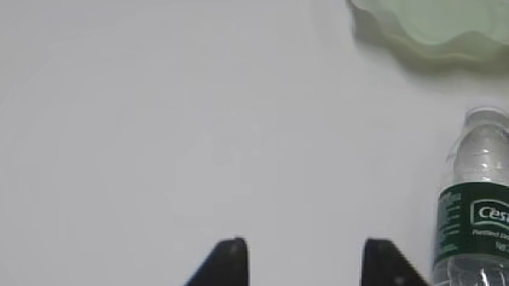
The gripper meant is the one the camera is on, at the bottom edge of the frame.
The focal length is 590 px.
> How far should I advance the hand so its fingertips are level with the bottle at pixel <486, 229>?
20.1 cm
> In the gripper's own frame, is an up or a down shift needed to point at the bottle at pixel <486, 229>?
down
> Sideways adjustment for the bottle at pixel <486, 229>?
right 11.1 cm
